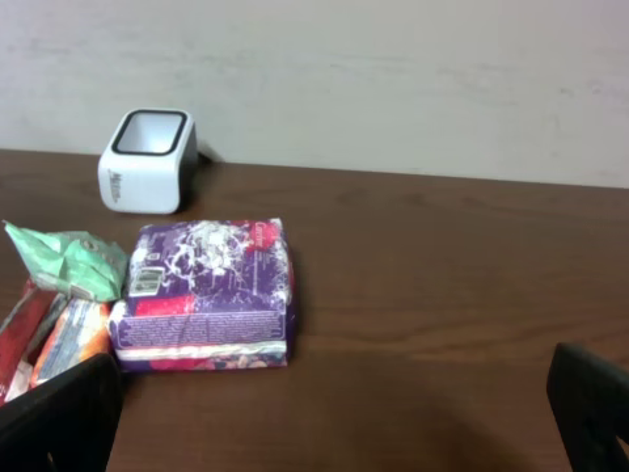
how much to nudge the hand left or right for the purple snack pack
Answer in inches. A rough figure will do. It's 3 inches to the left.
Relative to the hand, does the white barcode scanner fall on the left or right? Looks like left.
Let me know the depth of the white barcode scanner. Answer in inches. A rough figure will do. Maybe 18 inches.
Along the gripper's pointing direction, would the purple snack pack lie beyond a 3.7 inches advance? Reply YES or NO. YES
